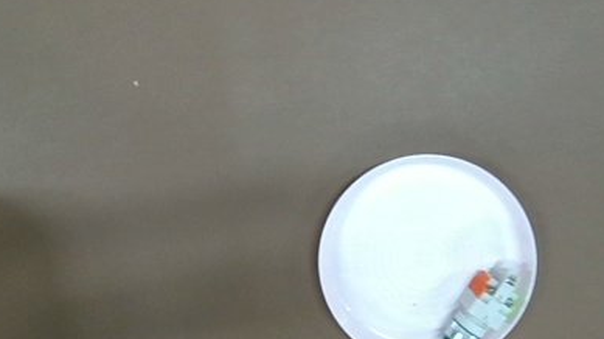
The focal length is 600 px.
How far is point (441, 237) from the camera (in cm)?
52.8
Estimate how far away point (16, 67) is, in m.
0.54
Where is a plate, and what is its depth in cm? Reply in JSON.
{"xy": [427, 221], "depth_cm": 52.7}
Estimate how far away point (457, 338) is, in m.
0.50
